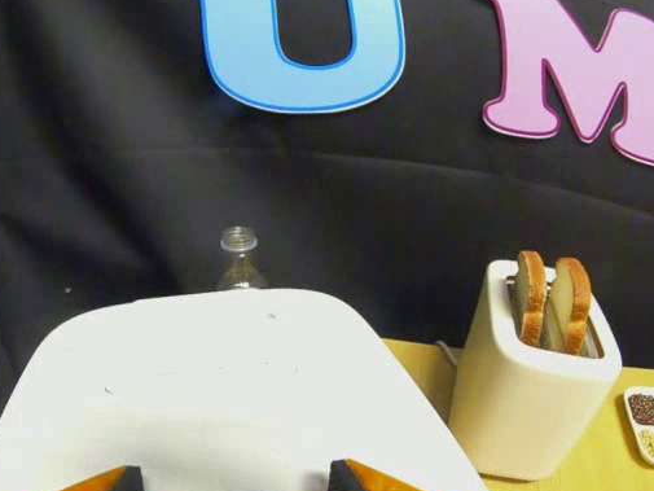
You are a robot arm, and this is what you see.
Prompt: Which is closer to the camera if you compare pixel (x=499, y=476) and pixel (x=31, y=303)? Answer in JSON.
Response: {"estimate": "pixel (x=499, y=476)"}

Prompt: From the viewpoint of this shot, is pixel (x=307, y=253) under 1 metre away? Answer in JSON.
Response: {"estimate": true}

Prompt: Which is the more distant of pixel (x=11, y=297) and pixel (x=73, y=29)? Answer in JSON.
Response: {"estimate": "pixel (x=11, y=297)"}

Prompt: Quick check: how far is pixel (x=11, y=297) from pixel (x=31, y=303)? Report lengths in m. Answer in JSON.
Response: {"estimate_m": 0.049}

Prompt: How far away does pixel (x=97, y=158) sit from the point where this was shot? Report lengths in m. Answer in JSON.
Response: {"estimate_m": 0.590}

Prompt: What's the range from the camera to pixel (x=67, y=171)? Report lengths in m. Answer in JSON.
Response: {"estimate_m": 0.605}

